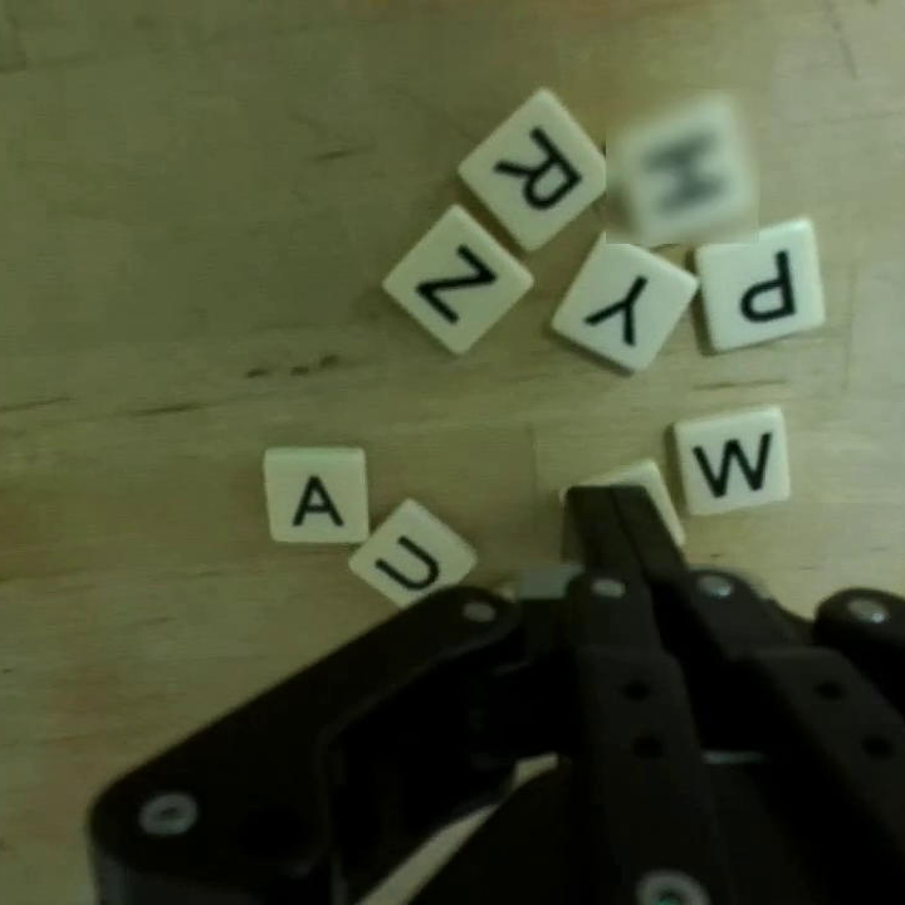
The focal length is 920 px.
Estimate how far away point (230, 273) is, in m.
0.159
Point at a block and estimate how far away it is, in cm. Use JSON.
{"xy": [537, 167], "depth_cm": 14.5}
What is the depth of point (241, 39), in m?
0.143
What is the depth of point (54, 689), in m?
0.199
